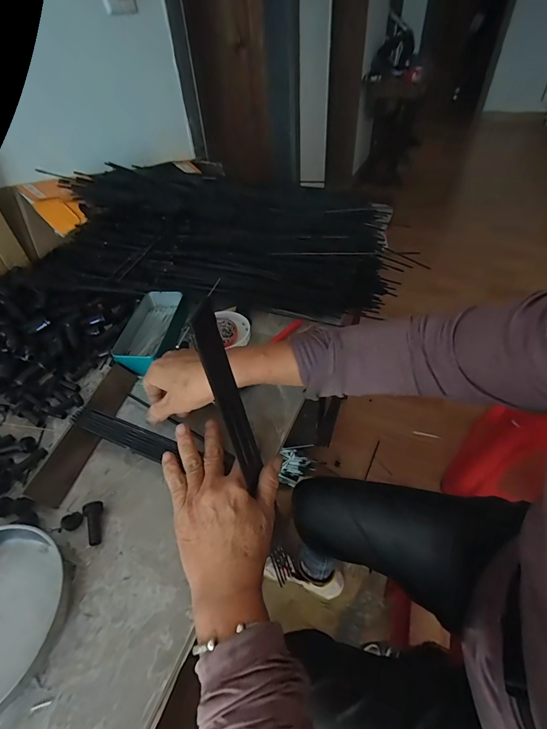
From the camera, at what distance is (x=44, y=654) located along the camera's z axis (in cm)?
27.5

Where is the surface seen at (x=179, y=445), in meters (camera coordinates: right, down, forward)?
(-0.097, 0.083, 0.357)

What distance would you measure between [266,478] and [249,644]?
0.423 feet

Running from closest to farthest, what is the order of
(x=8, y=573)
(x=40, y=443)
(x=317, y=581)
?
(x=8, y=573), (x=40, y=443), (x=317, y=581)

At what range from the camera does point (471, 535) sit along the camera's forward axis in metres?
0.471

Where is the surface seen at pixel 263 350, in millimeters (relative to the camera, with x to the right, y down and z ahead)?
(-10, -15, 356)

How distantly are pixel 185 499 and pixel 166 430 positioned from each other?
0.110 metres

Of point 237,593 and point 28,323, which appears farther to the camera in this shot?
point 28,323

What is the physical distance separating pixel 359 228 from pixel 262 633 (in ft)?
1.762

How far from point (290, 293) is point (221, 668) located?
461 mm

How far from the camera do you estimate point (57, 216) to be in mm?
670

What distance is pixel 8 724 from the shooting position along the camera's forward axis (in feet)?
0.819

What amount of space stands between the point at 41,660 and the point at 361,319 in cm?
52.1

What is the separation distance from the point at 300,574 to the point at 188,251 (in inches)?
32.14

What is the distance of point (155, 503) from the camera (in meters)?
0.355

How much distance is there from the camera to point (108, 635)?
0.282 m

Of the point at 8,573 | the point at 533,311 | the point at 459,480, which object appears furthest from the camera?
the point at 459,480

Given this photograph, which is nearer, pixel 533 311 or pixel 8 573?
pixel 533 311

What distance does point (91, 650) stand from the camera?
276mm

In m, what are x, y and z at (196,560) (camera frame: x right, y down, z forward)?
(-0.064, 0.162, 0.287)

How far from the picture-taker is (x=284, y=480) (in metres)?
1.183

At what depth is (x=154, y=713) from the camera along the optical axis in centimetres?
25.1

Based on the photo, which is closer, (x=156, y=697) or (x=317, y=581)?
(x=156, y=697)
